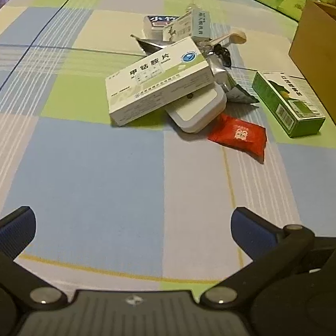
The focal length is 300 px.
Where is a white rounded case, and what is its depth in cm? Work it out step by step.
Location: (197, 108)
Opposite edges: (175, 122), (226, 97)
Span in pixels = sqrt((226 - 175)^2 + (122 - 97)^2) = 57 px
Real span: about 6.4 cm
Distance from the camera = focal length * real span / span in pixels = 300 * 6.4 / 57 = 33.7 cm
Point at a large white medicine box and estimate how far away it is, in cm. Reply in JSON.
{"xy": [159, 79], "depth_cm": 32.7}
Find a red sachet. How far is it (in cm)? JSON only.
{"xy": [238, 135], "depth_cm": 33.0}
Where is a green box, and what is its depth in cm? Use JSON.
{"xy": [286, 103], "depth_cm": 36.5}
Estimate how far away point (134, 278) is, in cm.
22.7
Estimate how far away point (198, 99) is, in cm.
33.2
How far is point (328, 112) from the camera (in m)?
0.41
